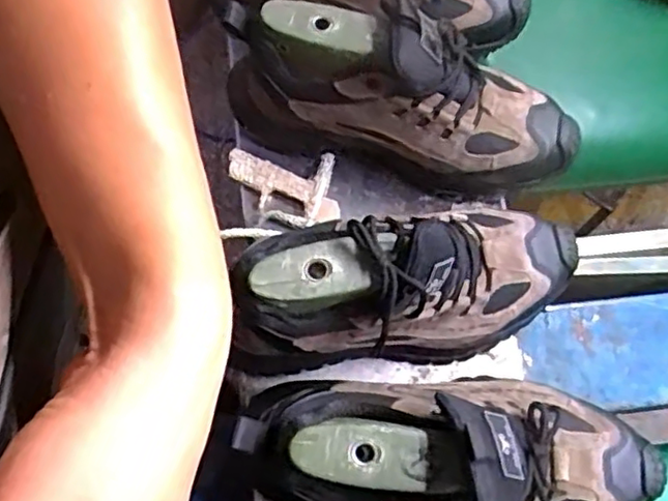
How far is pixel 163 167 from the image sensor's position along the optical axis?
206mm

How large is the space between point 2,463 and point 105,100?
11.0 cm

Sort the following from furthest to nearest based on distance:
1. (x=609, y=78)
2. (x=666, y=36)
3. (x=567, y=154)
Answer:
(x=609, y=78)
(x=666, y=36)
(x=567, y=154)

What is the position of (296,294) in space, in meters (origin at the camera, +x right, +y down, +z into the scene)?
(-0.025, 0.029, 0.436)

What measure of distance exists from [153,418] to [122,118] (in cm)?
9.1

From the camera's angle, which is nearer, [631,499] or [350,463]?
[350,463]

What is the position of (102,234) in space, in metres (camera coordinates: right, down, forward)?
(-0.074, -0.005, 0.209)

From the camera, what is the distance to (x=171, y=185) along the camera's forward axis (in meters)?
0.207

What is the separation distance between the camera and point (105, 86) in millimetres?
204

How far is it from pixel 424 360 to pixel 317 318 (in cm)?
15.1

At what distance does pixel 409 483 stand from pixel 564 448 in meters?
0.137

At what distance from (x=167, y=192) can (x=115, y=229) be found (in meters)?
0.020

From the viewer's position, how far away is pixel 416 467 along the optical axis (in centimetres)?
41.7

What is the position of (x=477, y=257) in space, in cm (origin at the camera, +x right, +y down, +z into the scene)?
(10.9, 0.5, 51.8)

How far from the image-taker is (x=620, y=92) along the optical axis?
96.5 centimetres

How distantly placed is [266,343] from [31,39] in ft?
1.072

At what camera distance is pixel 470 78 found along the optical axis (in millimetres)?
557

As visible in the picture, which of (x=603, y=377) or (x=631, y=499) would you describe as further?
(x=603, y=377)

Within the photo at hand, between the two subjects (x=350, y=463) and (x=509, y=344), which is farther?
(x=509, y=344)

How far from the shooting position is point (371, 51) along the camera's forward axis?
511 millimetres

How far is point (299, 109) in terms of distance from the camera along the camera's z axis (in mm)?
566

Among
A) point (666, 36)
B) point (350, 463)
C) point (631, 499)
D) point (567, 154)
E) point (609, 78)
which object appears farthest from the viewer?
point (609, 78)

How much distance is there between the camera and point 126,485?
18.0cm
